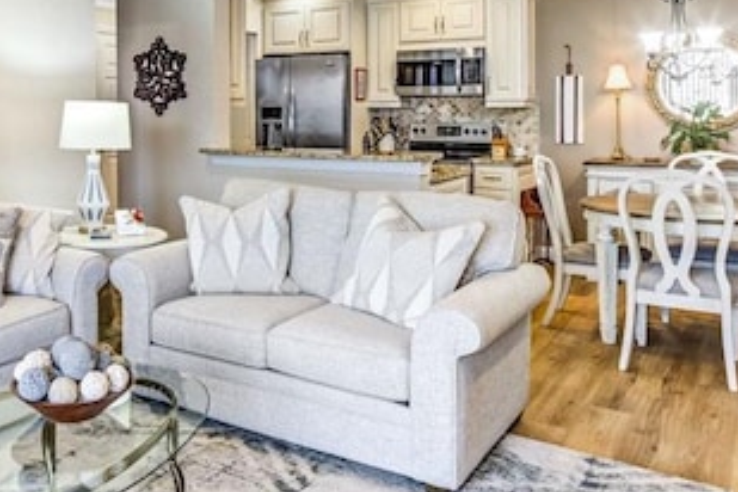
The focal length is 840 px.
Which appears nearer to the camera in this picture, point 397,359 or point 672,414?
point 397,359

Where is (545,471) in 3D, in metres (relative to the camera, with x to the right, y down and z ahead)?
(0.61, 0.80, 3.17)

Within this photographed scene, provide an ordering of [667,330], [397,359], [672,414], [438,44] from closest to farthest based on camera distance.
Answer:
[397,359] < [672,414] < [667,330] < [438,44]

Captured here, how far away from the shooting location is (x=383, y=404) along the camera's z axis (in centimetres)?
294

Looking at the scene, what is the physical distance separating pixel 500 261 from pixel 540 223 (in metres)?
4.02

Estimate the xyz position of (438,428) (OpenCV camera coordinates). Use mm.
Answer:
(212, 598, 2841)

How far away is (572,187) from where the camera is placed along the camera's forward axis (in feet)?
23.5

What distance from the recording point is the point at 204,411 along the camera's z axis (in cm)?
237

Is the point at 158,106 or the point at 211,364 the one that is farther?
the point at 158,106

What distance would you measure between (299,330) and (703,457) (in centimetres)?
159

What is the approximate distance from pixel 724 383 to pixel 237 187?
2491 millimetres

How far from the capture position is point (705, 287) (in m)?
4.41

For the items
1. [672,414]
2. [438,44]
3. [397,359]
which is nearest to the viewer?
[397,359]

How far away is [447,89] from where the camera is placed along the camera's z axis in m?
7.07

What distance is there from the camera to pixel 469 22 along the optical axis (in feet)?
22.7

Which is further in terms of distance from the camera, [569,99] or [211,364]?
[569,99]

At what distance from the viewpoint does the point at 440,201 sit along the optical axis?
11.9 feet

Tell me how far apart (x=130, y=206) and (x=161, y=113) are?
0.79 metres

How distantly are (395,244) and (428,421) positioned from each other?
0.78m

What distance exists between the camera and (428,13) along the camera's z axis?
704 cm

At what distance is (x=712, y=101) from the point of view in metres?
6.68

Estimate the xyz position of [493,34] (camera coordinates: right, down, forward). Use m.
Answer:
(0.95, -1.68, 6.85)

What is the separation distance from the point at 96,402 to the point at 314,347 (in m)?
1.07
